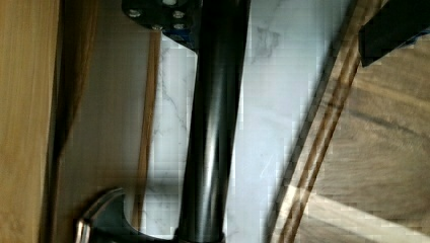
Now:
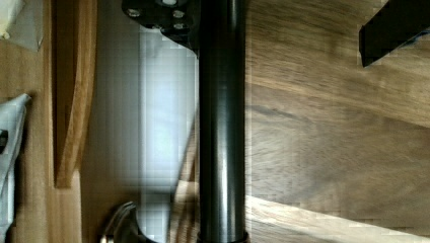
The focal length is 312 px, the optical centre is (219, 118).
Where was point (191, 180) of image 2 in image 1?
[298, 187]
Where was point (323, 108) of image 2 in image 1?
out of view
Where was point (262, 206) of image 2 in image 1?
[369, 221]
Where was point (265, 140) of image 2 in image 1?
[381, 154]
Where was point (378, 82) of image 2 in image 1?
out of view
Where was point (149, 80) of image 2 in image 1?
[261, 79]
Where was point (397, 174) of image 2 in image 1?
out of view
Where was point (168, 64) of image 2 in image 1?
[283, 65]
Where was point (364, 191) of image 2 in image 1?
out of view
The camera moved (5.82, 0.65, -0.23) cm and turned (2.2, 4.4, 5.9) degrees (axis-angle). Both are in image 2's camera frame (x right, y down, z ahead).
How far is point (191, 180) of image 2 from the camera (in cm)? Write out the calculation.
Same point in image 1: (298, 187)
Lens distortion: small
Corrected for the turn = (298, 187) rotated by (-2.2, -4.4, -5.9) degrees = (281, 191)
Parallax in x = 281 - 191 = 90 px
Pixels from centre = 281 - 219 = 62 px
Depth = (focal length × move right - pixels from centre × move ahead) / parallax = (312 × 5.82 - 62 × (-0.23)) / 90 = (1815.84 - (-14.26)) / 90 = 1830.1 / 90 = 20.3 cm
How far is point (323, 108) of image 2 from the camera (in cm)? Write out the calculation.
Same point in image 1: out of view, so can't triangulate
Estimated depth ≈ 20.7 cm
